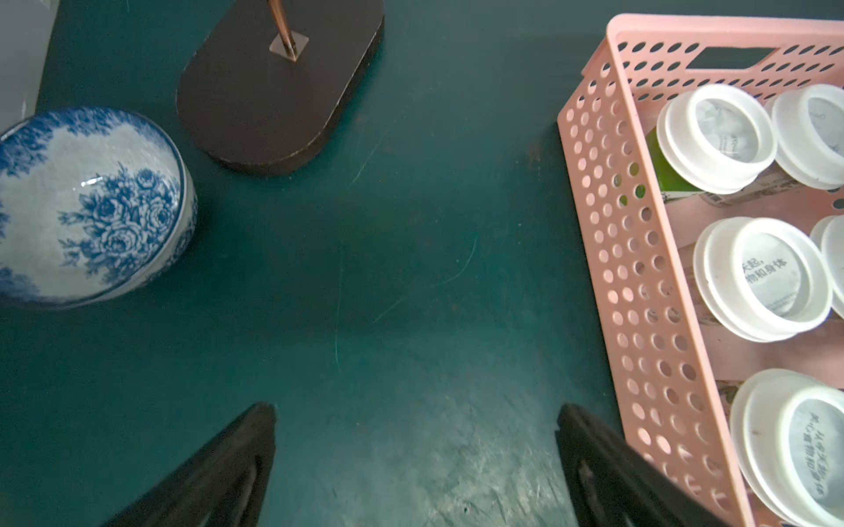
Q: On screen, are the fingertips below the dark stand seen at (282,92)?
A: Yes.
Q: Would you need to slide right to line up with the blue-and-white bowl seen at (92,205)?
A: no
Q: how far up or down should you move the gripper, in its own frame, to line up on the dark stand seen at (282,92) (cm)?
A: Go 9.1 cm up.
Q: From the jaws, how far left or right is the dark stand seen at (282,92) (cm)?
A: I'd say 10.7 cm to the left.
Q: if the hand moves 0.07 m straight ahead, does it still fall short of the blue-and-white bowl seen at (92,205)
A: yes
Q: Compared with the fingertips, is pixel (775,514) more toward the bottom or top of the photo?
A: Pixel (775,514) is nearer the bottom of the photo than the fingertips.
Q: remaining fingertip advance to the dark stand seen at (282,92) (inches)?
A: Around 8.0 in to go.
